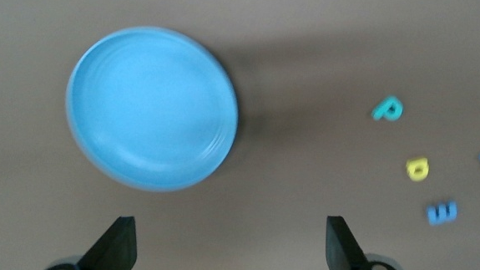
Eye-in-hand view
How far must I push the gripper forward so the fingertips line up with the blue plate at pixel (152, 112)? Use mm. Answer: 233 mm or so.
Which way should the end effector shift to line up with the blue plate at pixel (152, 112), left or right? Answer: Left!
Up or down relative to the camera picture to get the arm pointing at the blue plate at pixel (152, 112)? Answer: Needs to go up.
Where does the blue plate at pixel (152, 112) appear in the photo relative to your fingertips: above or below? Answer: In the photo, the blue plate at pixel (152, 112) is above the fingertips.
